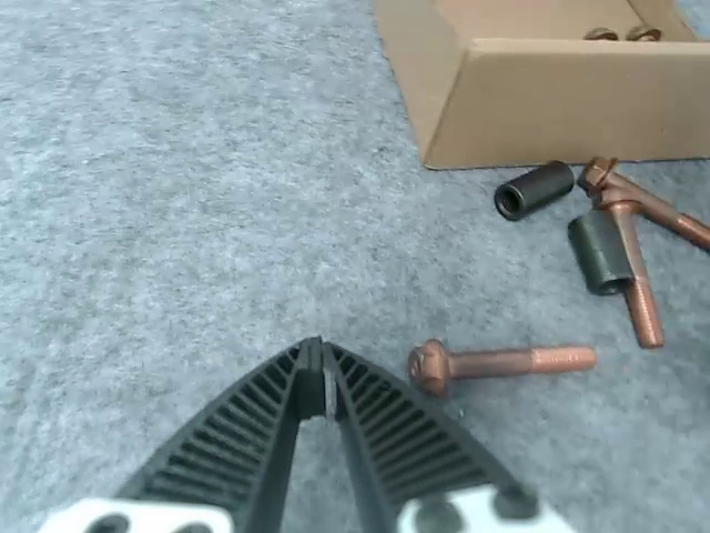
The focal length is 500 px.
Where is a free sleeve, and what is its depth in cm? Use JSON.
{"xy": [535, 189], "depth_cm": 22.5}
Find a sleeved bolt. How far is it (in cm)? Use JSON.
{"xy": [608, 253], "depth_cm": 21.2}
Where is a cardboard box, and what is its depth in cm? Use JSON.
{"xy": [555, 100], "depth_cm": 21.5}
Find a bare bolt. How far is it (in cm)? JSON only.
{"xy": [660, 217], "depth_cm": 23.9}
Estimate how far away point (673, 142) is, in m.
0.26
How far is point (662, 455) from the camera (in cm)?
18.6
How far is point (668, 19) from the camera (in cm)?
31.6
